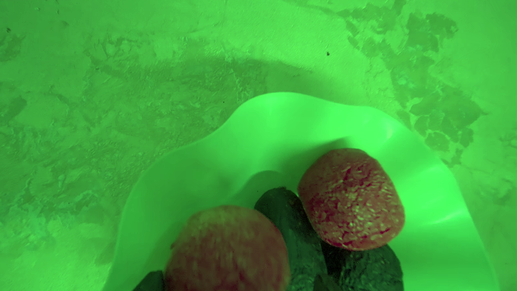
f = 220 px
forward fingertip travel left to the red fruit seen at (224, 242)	6 mm
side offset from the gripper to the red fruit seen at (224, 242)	Left: 5 mm
